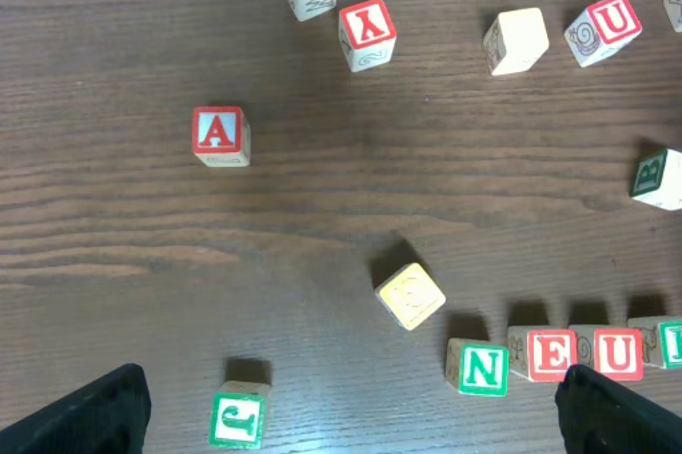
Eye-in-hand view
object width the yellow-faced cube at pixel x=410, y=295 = 3.1 centimeters
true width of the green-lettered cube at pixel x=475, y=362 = 3.7 centimeters
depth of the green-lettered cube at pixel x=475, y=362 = 25.8 centimeters
